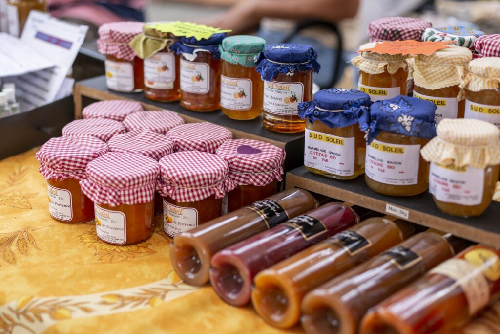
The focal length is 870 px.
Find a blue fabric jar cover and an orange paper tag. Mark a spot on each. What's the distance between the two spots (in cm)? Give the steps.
Blue fabric jar cover: at (338, 108), depth ≈ 106.6 cm
Orange paper tag: at (408, 47), depth ≈ 111.3 cm
Offset in the image plane ≈ 12.4 cm
Depth offset = 111.3 - 106.6 = 4.7 cm
Straight-line distance = sqrt(offset in the image plane^2 + depth offset^2) = sqrt(12.4^2 + 4.7^2) = 13.3 cm
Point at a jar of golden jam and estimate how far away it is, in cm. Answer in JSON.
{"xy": [398, 145], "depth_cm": 101.5}
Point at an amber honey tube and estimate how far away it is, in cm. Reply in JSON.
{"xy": [320, 268], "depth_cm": 93.7}
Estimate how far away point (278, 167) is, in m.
1.13
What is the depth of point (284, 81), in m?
1.16
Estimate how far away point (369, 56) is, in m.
1.13
